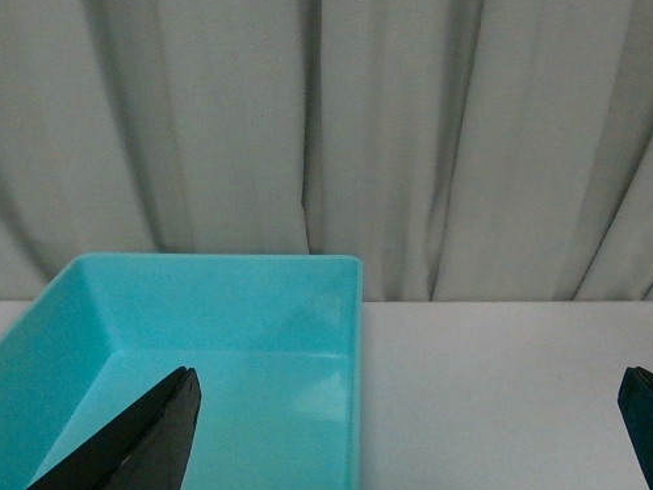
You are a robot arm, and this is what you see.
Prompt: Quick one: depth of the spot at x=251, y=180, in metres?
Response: About 0.464m.

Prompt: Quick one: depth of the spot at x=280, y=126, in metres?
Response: About 0.433m.

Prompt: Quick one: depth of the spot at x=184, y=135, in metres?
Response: About 0.445m.

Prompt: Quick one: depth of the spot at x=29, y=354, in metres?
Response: About 0.382m.

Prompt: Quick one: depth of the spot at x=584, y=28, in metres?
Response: About 0.383m.

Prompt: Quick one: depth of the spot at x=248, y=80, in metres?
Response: About 0.413m.

